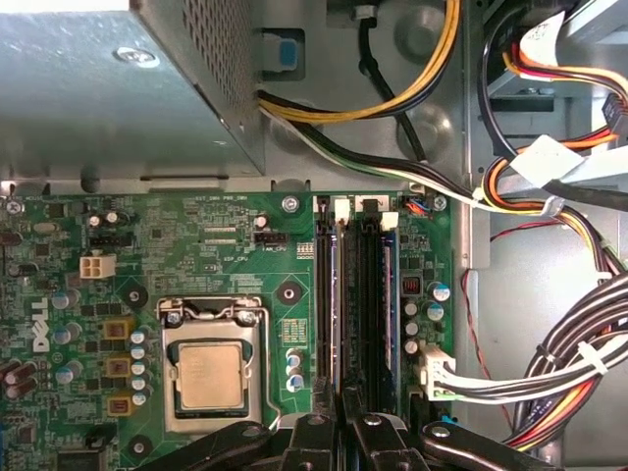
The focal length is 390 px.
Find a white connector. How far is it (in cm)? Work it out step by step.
Pixel: (433, 360)
Edge pixels: (435, 400), (437, 347)
Span in the image = sqrt((437 - 435)^2 + (400 - 347)^2) = 53 px
Physical span: about 2.4 cm
Depth = focal length * physical span / span in the image = 390 * 2.4 / 53 = 17.7 cm
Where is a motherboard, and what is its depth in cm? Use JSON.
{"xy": [167, 318], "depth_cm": 18.8}
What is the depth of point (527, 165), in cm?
12.6
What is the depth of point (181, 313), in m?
0.187
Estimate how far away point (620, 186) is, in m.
0.140
